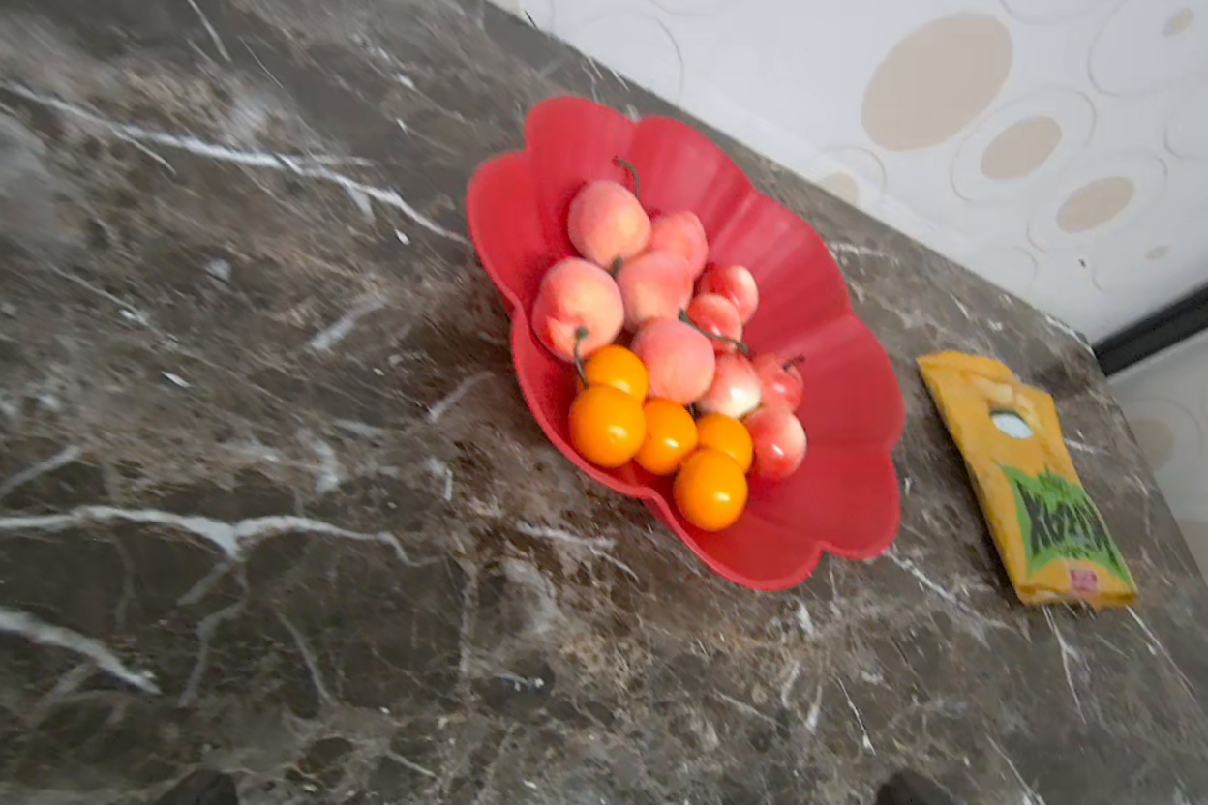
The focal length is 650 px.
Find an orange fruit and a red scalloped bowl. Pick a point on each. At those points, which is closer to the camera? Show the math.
Orange fruit: at (712, 483), depth ≈ 28.5 cm
Red scalloped bowl: at (835, 507), depth ≈ 32.1 cm
Comparison: 28.5 < 32.1
Closer to the camera: orange fruit
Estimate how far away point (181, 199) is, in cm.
26.2
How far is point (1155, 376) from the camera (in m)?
0.72
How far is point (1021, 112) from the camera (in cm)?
52.4
